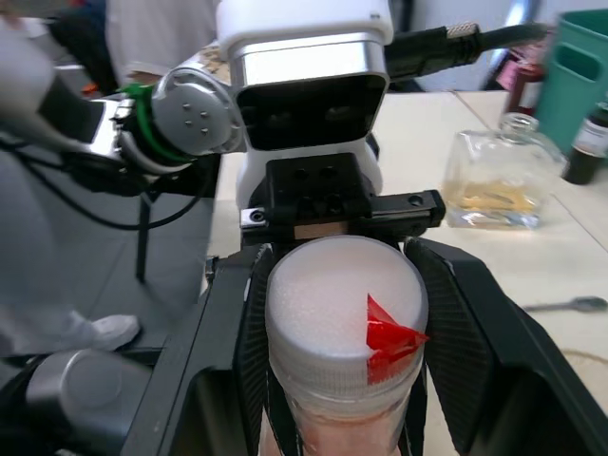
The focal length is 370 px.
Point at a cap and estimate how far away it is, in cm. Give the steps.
Location: (324, 285)
Edges: (346, 236), (346, 412)
Size in the image = 412 - 236 = 176 px
Real size ≈ 4.2 cm
Depth = focal length * real size / size in the image = 370 * 4.2 / 176 = 8.8 cm
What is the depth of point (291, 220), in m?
0.12
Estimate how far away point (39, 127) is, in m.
0.25
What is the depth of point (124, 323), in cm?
107.1
